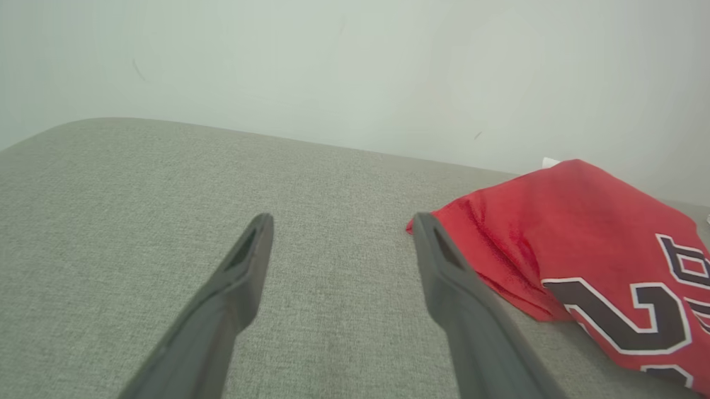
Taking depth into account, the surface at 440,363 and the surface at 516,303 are 3 in apart.
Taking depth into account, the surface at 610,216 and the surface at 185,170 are 14 in apart.
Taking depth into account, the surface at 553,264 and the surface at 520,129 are 18 in apart.
